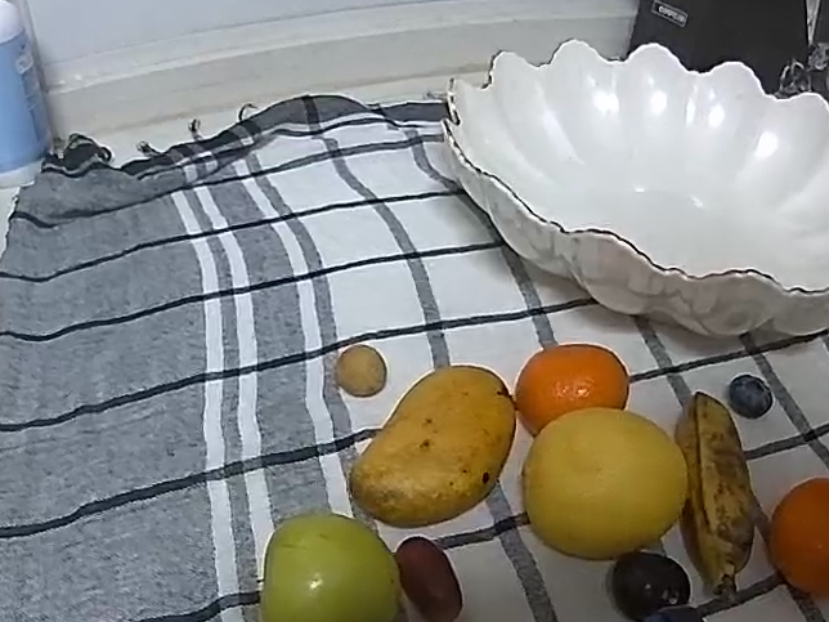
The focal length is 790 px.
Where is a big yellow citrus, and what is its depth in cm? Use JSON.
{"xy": [605, 482], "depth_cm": 25.4}
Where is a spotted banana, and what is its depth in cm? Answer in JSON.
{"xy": [717, 492], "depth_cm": 26.9}
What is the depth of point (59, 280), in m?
0.435
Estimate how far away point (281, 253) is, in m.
0.445
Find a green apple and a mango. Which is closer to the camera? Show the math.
Green apple: pixel (328, 585), depth ~ 23.9 cm
Mango: pixel (434, 443), depth ~ 29.0 cm
Comparison: 23.9 < 29.0
Answer: green apple
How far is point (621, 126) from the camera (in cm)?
49.0
